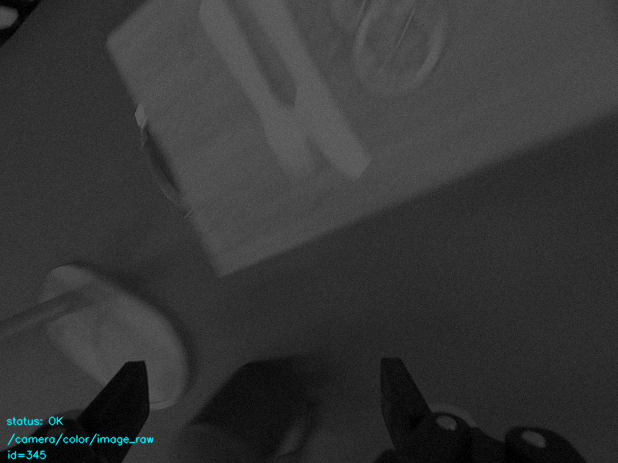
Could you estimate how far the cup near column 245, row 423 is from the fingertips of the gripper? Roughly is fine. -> The gap is 182mm.
